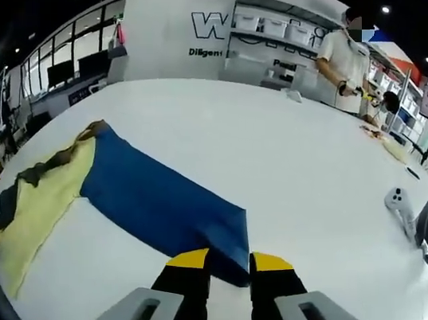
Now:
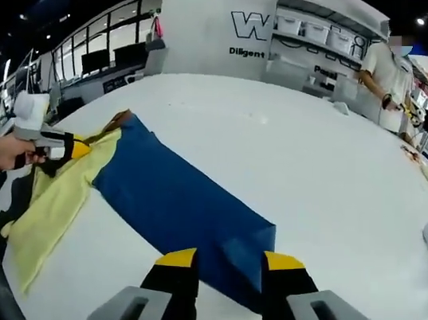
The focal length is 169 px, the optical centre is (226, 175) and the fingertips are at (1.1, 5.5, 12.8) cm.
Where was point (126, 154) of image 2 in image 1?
[103, 162]
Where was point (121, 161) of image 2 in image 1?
[100, 169]
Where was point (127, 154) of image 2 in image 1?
[105, 162]
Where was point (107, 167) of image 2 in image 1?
[88, 176]
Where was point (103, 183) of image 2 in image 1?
[85, 190]
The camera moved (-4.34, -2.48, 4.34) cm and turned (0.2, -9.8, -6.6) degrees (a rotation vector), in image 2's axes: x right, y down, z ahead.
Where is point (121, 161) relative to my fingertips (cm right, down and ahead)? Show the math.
Same point in image 1: (100, 169)
Lens distortion: too large to triangulate
Estimated depth: about 23.1 cm
Right of the camera: about -16.8 cm
Down from the camera: about -2.3 cm
Offset = (right, down, depth) - fingertips = (-16.8, -2.3, 23.1) - (1.1, 5.5, 12.8) = (-17.9, -7.8, 10.3) cm
If I closed now, would that point be between the fingertips? no
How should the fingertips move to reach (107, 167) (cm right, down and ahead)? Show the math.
Same point in image 1: (88, 176)
Lens distortion: too large to triangulate
Estimated depth: about 21.6 cm
Right of the camera: about -18.5 cm
Down from the camera: about -1.3 cm
Offset = (right, down, depth) - fingertips = (-18.5, -1.3, 21.6) - (1.1, 5.5, 12.8) = (-19.6, -6.8, 8.8) cm
If I closed now, would that point be between the fingertips? no
